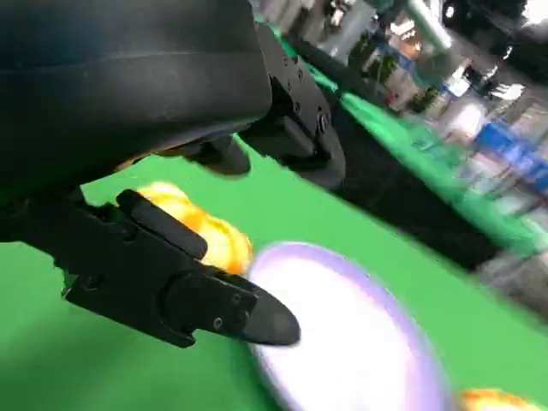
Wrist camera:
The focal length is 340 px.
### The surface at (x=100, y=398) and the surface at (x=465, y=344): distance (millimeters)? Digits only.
397

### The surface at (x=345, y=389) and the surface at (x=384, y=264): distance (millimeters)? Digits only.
240

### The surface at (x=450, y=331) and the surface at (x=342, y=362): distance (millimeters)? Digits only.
213

